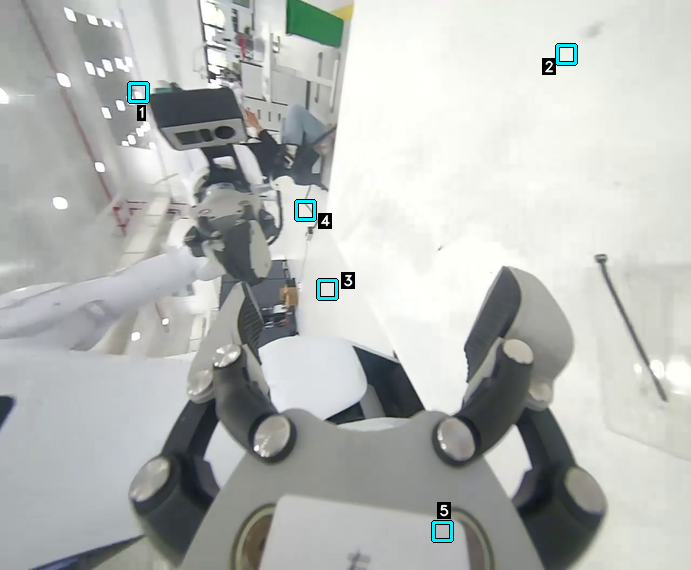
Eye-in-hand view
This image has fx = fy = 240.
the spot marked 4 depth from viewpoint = 3686 millimetres
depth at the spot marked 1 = 4796 millimetres
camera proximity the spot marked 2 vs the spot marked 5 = the spot marked 5
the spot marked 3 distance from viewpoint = 3018 millimetres
